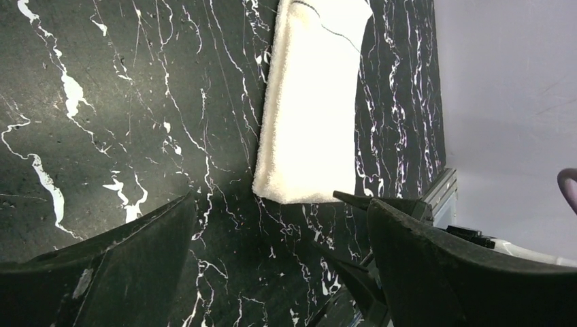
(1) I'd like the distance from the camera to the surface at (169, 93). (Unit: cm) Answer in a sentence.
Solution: In camera coordinates, the surface at (169, 93) has a depth of 24.7 cm.
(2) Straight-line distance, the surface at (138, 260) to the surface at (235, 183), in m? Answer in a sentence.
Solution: The distance separating the surface at (138, 260) and the surface at (235, 183) is roughly 0.207 m.
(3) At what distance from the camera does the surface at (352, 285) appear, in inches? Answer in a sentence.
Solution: Relative to the camera, the surface at (352, 285) sits at a depth of 11.0 in.
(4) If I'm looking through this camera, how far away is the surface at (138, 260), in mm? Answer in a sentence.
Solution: From where the picture was taken, the surface at (138, 260) is about 94 mm away.
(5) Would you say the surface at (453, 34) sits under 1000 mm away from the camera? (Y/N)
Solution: Y
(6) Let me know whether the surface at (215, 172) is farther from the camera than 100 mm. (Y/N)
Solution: Y
